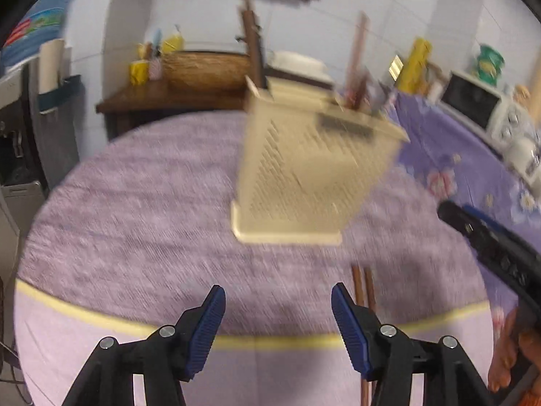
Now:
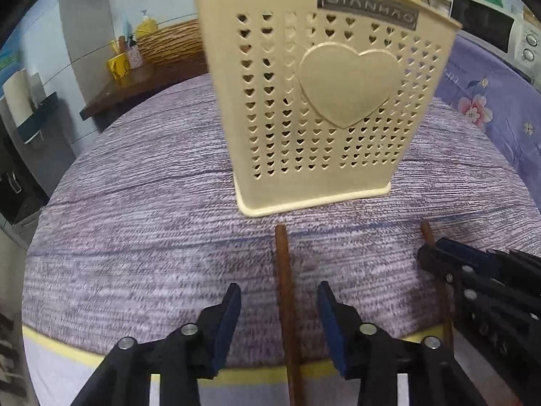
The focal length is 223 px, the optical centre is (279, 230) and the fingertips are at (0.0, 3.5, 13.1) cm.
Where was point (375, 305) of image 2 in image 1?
[317, 314]
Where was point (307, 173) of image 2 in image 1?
[285, 220]
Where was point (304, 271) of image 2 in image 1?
[274, 284]
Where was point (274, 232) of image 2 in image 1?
[255, 253]
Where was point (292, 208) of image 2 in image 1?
[270, 239]
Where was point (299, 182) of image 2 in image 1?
[279, 224]
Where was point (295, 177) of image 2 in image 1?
[277, 220]
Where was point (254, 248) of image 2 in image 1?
[241, 261]
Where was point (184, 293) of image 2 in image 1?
[189, 281]
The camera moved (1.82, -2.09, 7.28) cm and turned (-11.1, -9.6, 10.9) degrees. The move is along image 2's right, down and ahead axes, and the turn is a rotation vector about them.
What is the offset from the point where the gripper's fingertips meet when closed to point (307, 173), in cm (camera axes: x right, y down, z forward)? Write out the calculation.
Match in image 1: (285, 220)
Lens distortion: too large to triangulate
Depth by eye ≈ 14.2 cm
Right of the camera = (x − centre x) × depth / focal length = (307 − 279) × 14.2 / 223 = 1.8 cm
Down from the camera = (y − centre y) × depth / focal length = (173 − 230) × 14.2 / 223 = -3.6 cm
Offset = (right, down, depth) − fingertips = (1.8, -3.6, 14.2) − (0.0, 3.5, 13.1) = (1.8, -7.1, 1.1) cm
Would closing now pinch that exact spot? no
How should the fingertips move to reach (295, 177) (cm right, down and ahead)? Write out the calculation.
Match in image 1: (277, 220)
Lens distortion: small
Corrected for the turn = (277, 220) rotated by (11.1, 9.6, -10.9) degrees = (309, 172)
Disparity in x = 309 − 295 = 14 px
Pixels from centre = 309 − 279 = 30 px
Depth = (focal length × move right − pixels from centre × move ahead) / disparity = (223 × 1.82 − 30 × 7.28) / 14 = (405.86 − 218.4) / 14 = 187.46 / 14 = 13.4 cm
Right of the camera = (x − centre x) × depth / focal length = (295 − 279) × 13.4 / 223 = 1.0 cm
Down from the camera = (y − centre y) × depth / focal length = (177 − 230) × 13.4 / 223 = -3.2 cm
Offset = (right, down, depth) − fingertips = (1.0, -3.2, 13.4) − (0.0, 3.5, 13.1) = (1.0, -6.7, 0.3) cm
Would closing now pinch that exact spot? no
